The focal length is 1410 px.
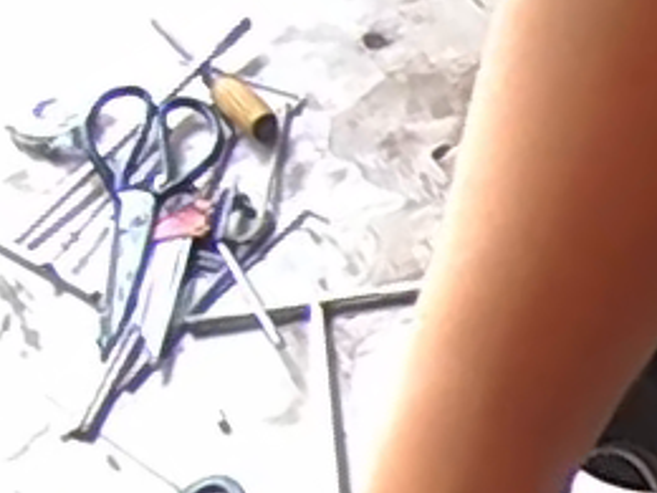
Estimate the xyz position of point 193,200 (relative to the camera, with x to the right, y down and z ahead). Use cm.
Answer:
(-9.6, -3.3, 101.1)

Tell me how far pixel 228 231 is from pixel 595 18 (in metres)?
0.70

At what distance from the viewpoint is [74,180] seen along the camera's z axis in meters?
1.03

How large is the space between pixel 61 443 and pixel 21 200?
0.723 feet

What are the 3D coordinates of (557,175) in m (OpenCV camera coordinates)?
(0.048, -0.015, 0.296)

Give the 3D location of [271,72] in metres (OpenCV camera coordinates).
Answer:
(-0.045, -0.138, 1.117)

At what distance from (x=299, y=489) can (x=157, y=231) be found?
0.24 m

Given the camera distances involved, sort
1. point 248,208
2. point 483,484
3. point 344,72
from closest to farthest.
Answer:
point 483,484, point 248,208, point 344,72

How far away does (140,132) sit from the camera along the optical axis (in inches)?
41.32

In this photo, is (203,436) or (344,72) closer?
(203,436)

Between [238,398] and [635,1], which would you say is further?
[238,398]

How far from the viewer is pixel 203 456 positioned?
867mm

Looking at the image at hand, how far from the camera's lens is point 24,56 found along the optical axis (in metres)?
1.12

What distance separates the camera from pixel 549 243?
29.6 cm

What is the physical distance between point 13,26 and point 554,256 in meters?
0.91

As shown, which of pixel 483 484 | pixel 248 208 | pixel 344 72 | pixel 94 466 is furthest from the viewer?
pixel 344 72

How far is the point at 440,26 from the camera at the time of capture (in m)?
1.13

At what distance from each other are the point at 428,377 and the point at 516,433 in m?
0.02

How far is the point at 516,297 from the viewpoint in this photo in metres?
0.29

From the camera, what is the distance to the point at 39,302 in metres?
0.97

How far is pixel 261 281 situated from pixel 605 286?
67.0 centimetres

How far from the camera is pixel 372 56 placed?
1.12 metres

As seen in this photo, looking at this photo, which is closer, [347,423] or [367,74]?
[347,423]
